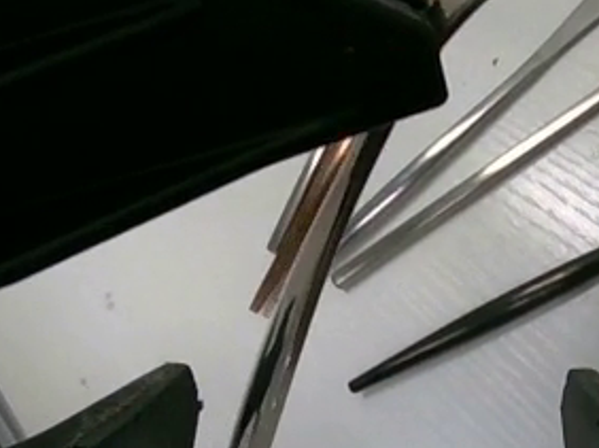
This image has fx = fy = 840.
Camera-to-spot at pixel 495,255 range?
Maybe 28.5 cm.
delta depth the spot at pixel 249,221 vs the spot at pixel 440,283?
Around 6.6 cm deeper.
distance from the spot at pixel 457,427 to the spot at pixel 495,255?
Best guess: 6.1 cm.
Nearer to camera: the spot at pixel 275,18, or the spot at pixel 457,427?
Closer: the spot at pixel 275,18
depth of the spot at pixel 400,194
It's roughly 31.5 cm from the lens.
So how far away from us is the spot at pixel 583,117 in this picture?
About 27.7 cm.
